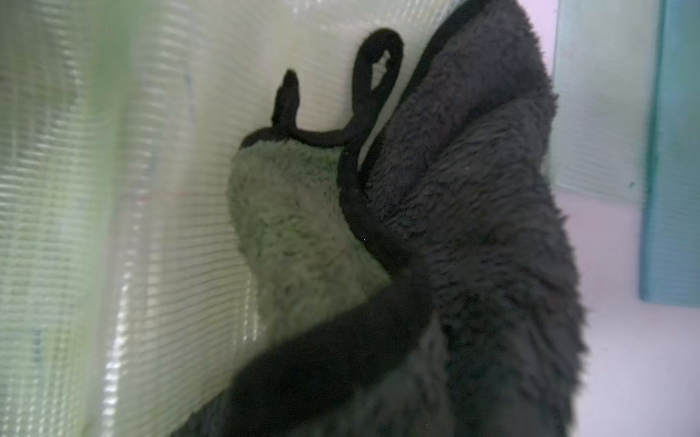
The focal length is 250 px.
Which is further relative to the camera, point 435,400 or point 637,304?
point 637,304

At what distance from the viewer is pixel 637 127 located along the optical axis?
0.452ft

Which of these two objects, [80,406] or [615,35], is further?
[615,35]

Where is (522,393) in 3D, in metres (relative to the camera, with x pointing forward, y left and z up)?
(0.067, -0.048, -0.045)

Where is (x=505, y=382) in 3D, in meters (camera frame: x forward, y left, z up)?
(0.068, -0.044, -0.043)

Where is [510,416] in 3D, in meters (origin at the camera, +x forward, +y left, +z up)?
(0.065, -0.043, -0.049)

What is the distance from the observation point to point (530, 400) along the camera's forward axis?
0.218 ft

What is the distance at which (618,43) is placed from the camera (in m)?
0.135

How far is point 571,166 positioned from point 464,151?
3.78 inches

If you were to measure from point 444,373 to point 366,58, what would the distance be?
10.6 cm

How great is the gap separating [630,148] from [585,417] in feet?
0.465

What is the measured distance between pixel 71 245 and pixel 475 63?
0.154 m

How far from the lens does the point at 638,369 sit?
14.2cm

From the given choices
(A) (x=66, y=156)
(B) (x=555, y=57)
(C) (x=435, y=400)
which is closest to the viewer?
(C) (x=435, y=400)

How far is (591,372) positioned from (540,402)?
0.368ft

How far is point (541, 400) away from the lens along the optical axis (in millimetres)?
66

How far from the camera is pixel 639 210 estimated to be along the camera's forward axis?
140mm

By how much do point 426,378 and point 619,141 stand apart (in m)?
0.168

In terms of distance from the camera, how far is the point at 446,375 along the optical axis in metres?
0.067

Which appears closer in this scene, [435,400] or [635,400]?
[435,400]

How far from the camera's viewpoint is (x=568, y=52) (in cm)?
12.7

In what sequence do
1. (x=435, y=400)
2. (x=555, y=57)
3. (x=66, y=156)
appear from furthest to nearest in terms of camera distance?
1. (x=555, y=57)
2. (x=66, y=156)
3. (x=435, y=400)

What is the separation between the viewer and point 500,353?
7.0 centimetres
